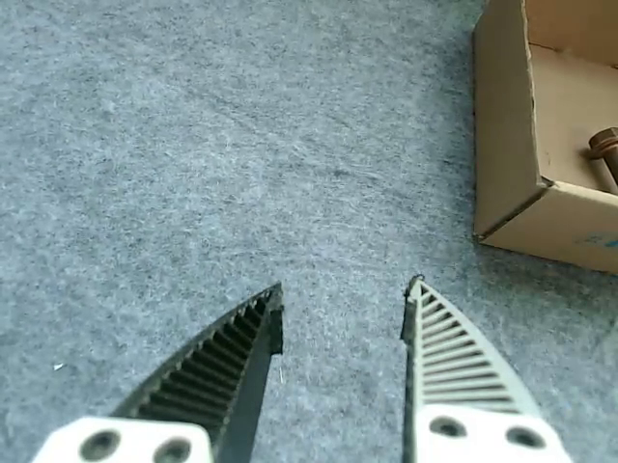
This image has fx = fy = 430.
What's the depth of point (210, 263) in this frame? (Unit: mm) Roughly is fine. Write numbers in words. one hundred eighty-three millimetres
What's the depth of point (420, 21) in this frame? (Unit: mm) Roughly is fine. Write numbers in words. two hundred sixty-five millimetres
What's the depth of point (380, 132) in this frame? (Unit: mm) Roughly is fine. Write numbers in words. two hundred twenty-five millimetres
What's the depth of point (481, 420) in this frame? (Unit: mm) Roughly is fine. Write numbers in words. seventy-seven millimetres
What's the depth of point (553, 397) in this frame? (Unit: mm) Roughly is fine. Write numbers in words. one hundred seventy-nine millimetres
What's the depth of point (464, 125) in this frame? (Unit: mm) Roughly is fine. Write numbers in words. two hundred thirty-five millimetres
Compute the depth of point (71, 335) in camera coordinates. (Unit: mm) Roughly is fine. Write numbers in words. one hundred sixty-five millimetres
